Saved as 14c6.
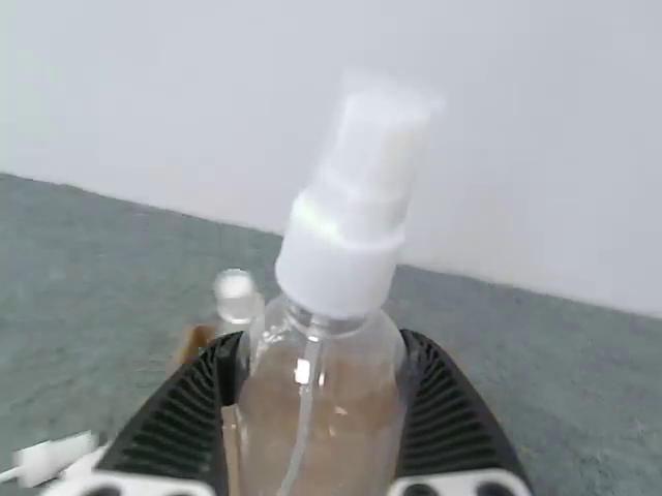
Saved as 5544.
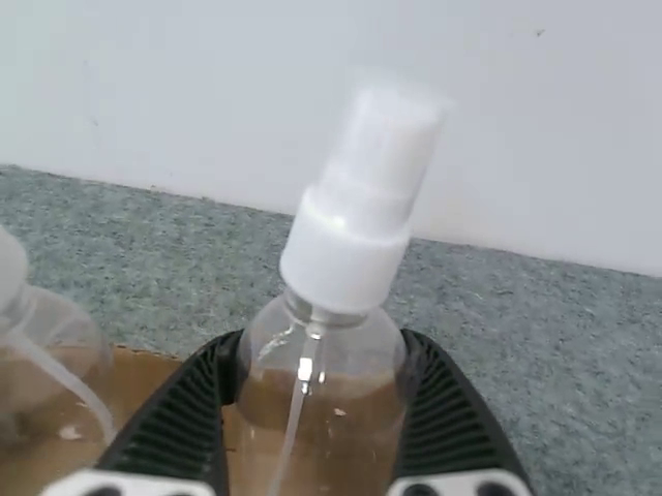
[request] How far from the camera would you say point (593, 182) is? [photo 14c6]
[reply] 0.382 m
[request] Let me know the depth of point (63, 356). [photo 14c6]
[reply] 0.342 m
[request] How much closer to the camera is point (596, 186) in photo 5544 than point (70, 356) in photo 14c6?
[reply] 0.072 m
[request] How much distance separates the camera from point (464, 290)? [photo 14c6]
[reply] 0.451 m
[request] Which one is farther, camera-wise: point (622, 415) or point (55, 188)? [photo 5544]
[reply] point (55, 188)
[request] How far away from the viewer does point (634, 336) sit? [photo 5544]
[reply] 0.257 m
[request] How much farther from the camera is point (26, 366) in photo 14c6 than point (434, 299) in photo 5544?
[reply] 0.075 m
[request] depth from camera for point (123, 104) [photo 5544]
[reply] 0.266 m
